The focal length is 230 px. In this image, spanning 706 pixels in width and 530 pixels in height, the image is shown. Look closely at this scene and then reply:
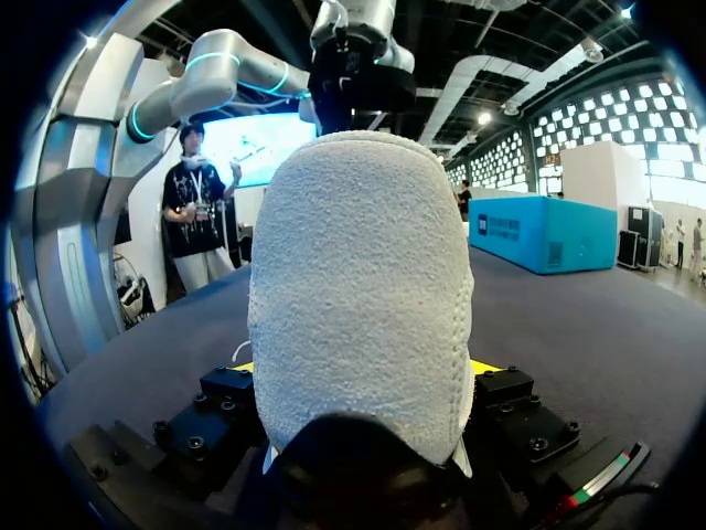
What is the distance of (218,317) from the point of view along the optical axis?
24.4 centimetres

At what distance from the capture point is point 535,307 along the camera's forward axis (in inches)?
8.79

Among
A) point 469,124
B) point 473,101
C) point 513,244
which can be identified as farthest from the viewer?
point 469,124

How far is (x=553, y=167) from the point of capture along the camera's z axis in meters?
4.041

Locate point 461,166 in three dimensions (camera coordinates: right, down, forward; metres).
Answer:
(2.888, -3.261, 6.276)

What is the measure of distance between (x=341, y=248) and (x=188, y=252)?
1.542 meters

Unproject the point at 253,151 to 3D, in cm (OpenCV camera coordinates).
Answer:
(-95.9, -99.3, 157.5)

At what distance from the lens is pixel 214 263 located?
50.90 inches

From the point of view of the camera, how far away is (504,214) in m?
0.445

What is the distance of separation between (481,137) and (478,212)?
7390 millimetres

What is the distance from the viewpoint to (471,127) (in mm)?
5461

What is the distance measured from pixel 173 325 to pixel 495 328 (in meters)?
0.374

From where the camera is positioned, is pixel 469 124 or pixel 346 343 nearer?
pixel 346 343

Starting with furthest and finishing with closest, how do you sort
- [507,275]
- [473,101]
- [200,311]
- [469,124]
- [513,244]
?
[469,124] > [473,101] > [513,244] > [507,275] > [200,311]

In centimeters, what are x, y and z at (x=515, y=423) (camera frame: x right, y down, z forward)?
(4.3, 4.4, 4.7)

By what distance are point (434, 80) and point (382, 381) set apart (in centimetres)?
575.1

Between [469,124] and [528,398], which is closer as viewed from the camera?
[528,398]

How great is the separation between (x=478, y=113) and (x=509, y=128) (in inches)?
52.88

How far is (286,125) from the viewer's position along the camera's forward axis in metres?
1.607

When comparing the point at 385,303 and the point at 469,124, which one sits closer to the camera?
the point at 385,303

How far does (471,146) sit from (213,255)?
7.503 metres

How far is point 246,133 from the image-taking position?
4.925 ft

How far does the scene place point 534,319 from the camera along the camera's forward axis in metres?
0.197
